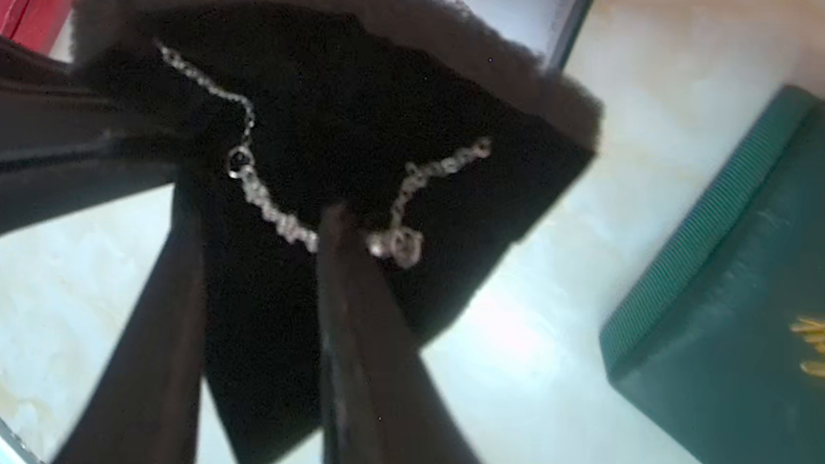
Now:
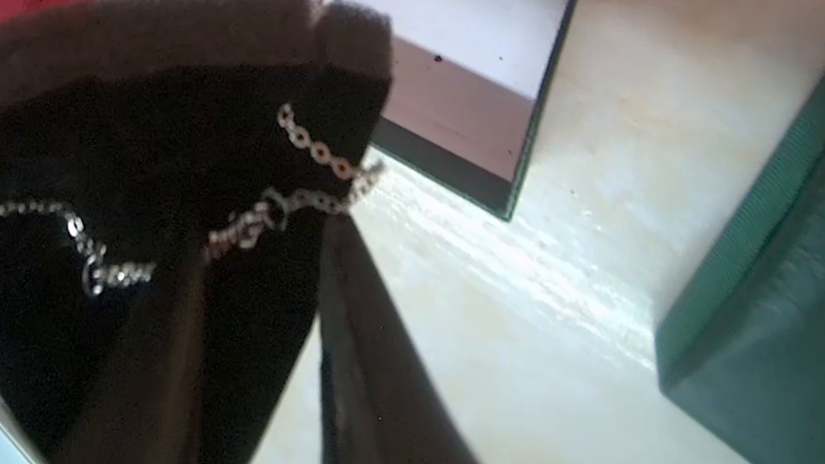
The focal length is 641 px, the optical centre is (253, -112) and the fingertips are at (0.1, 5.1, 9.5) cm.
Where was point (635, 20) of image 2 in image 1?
[608, 55]
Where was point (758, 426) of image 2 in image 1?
[690, 412]
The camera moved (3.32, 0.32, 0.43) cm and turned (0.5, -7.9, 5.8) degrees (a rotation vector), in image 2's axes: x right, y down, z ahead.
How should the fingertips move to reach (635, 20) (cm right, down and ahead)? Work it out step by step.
Match in image 1: (608, 55)
Lens distortion: small
Without the rotation = (608, 55) rotated by (-0.5, 7.9, -5.8) degrees = (752, 32)
Shift in x = 752 − 635 = 117 px
Pixels from centre = 752 − 253 = 499 px
Depth = (focal length × move right − pixels from centre × move ahead) / shift = (641 × 3.32 − 499 × 0.43) / 117 = (2128.12 − 214.57) / 117 = 1913.55 / 117 = 16.4 cm
Right of the camera ≈ 9.8 cm
Down from the camera ≈ 3.2 cm
From the fingertips = (right, down, depth) − fingertips = (9.8, 3.2, 16.4) − (0.1, 5.1, 9.5) = (9.7, -1.9, 6.9) cm
Would the fingertips close on that exact spot? no
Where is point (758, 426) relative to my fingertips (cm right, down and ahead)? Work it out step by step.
Match in image 1: (690, 412)
Lens distortion: small
Without the rotation = (690, 412) rotated by (-0.5, 7.9, -5.8) degrees = (899, 429)
Shift in x = 899 − 758 = 141 px
Pixels from centre = 899 − 253 = 646 px
Depth = (focal length × move right − pixels from centre × move ahead) / shift = (641 × 3.32 − 646 × 0.43) / 141 = (2128.12 − 277.78) / 141 = 1850.34 / 141 = 13.1 cm
Right of the camera ≈ 10.3 cm
Down from the camera ≈ 10.3 cm
From the fingertips = (right, down, depth) − fingertips = (10.3, 10.3, 13.1) − (0.1, 5.1, 9.5) = (10.2, 5.2, 3.6) cm
Would the fingertips close on that exact spot? no
